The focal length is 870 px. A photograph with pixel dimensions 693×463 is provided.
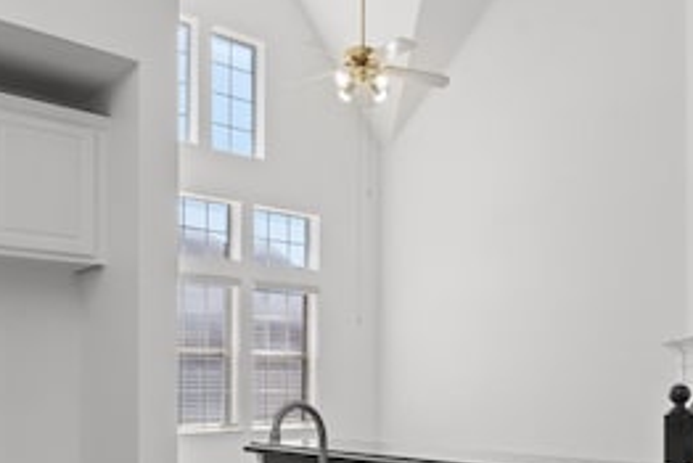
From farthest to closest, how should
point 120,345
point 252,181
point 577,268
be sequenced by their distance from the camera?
point 252,181 > point 577,268 > point 120,345

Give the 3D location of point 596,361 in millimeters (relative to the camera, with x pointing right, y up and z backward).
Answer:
(1839, -951, -6176)

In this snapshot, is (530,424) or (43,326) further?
(530,424)

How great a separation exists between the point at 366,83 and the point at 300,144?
2.23 metres

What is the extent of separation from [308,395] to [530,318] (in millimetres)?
2207

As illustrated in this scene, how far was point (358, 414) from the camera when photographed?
804 cm

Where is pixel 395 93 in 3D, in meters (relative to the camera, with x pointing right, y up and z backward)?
(0.46, 1.21, -8.07)

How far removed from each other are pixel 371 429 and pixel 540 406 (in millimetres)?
2125

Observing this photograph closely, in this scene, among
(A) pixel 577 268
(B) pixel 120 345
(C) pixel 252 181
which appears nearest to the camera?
(B) pixel 120 345

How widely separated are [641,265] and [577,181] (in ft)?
2.99

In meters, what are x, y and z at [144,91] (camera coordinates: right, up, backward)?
(-0.90, 0.61, -4.09)

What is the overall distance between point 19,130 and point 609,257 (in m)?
4.02

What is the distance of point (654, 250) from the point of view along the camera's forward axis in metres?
5.81

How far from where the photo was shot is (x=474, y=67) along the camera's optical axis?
7.56m

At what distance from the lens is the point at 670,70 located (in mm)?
5813

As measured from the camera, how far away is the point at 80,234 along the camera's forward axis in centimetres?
403

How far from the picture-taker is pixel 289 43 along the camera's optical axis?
8236mm

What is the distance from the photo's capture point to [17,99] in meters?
3.91

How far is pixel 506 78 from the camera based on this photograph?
23.8 ft

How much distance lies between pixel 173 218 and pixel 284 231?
3.89 metres

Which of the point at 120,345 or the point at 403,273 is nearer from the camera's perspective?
the point at 120,345

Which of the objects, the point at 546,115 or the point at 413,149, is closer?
the point at 546,115

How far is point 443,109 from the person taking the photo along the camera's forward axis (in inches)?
310
